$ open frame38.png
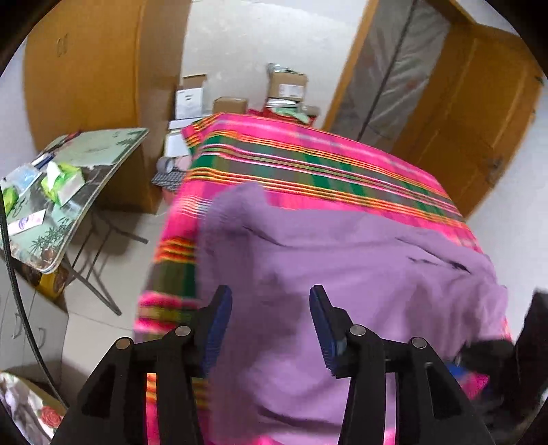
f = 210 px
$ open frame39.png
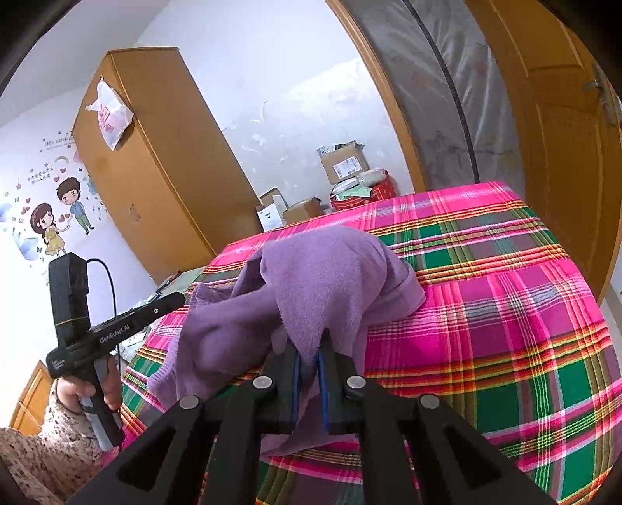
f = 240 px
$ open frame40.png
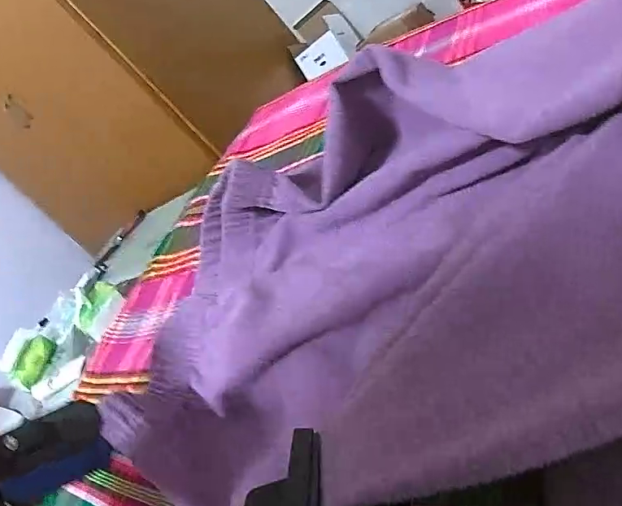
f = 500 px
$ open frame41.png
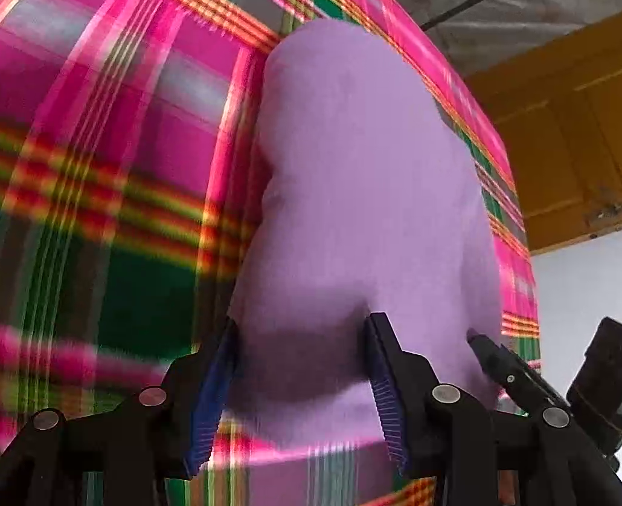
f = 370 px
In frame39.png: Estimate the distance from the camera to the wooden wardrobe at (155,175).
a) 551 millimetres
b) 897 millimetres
b
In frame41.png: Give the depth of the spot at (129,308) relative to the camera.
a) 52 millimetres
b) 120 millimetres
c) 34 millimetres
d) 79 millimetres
b
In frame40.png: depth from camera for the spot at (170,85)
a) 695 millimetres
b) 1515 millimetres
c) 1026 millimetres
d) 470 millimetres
c
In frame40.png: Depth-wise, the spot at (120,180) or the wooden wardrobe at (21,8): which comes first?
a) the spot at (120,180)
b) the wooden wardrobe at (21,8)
b
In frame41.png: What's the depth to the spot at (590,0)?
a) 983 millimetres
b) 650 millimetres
a
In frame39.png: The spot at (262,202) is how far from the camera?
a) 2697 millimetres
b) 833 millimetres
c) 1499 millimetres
c
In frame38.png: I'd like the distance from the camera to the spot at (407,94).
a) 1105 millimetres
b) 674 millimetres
a
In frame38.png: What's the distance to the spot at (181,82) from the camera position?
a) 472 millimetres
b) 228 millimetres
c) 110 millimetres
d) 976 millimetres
d
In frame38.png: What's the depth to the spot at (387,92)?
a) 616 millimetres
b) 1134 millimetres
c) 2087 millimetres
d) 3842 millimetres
b
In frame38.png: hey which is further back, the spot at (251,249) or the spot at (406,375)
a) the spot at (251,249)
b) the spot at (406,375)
a
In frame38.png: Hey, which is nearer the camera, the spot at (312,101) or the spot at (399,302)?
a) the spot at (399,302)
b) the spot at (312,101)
a
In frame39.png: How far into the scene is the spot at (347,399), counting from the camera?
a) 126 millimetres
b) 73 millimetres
b
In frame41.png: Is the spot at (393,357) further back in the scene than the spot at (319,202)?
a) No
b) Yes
a
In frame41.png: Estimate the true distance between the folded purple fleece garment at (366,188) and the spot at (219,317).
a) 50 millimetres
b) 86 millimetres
b
